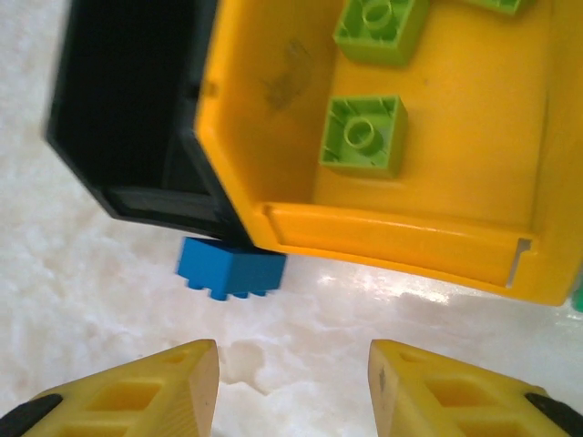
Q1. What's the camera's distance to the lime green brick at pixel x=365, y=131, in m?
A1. 0.162 m

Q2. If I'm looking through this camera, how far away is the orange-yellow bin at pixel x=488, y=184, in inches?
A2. 5.9 in

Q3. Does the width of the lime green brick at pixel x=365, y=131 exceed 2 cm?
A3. yep

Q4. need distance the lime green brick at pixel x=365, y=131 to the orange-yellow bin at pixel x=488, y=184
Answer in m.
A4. 0.057 m

